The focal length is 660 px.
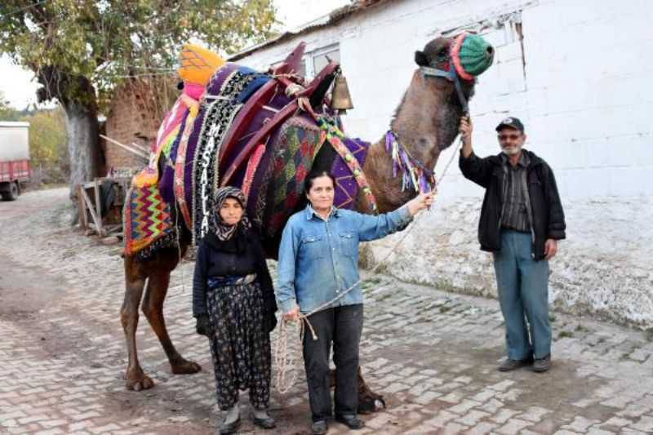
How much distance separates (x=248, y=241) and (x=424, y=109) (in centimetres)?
135

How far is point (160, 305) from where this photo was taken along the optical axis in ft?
16.9

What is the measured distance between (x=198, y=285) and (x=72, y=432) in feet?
4.06

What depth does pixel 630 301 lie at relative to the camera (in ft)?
18.5

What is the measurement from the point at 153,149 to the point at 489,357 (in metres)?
3.05

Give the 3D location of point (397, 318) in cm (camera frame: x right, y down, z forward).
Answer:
(70, 100, 652)

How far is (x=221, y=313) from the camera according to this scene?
12.4ft

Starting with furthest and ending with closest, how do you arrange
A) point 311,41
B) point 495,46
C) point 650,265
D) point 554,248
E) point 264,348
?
point 311,41 > point 495,46 > point 650,265 > point 554,248 > point 264,348

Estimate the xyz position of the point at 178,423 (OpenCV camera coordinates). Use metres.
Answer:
(-0.93, 1.30, 4.13)

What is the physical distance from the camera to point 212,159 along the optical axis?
4.20 metres

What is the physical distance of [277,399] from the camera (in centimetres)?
445

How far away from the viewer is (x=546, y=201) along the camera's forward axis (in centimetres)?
469

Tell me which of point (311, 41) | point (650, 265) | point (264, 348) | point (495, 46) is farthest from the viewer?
point (311, 41)

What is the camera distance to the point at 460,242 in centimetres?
727

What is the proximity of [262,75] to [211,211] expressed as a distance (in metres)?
1.09

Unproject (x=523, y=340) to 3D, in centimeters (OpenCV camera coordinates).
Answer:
(147, 92, 488)

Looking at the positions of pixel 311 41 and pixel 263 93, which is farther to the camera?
pixel 311 41

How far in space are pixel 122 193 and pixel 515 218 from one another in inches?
406

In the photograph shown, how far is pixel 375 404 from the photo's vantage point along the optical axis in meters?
4.11

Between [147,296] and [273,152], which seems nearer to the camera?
[273,152]

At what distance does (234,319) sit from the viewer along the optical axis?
12.4 feet

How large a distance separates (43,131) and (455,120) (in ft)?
122

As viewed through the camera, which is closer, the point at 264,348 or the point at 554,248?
the point at 264,348
